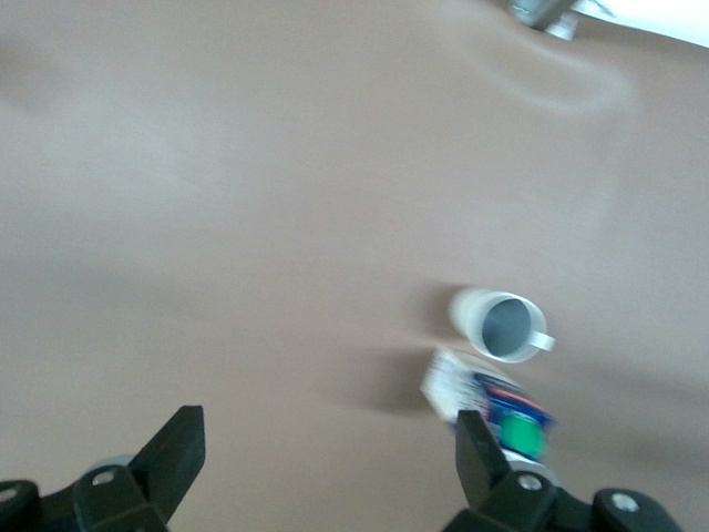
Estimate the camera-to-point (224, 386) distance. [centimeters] 59.9 centimeters.
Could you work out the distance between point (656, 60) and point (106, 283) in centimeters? 81.2 centimeters.
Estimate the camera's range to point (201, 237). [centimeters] 57.9 centimeters.
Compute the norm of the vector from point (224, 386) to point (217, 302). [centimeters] 11.9 centimeters.
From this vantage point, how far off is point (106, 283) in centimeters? 57.8 centimeters.
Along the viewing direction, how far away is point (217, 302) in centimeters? 58.8 centimeters.
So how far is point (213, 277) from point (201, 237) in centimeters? 5.6 centimeters.
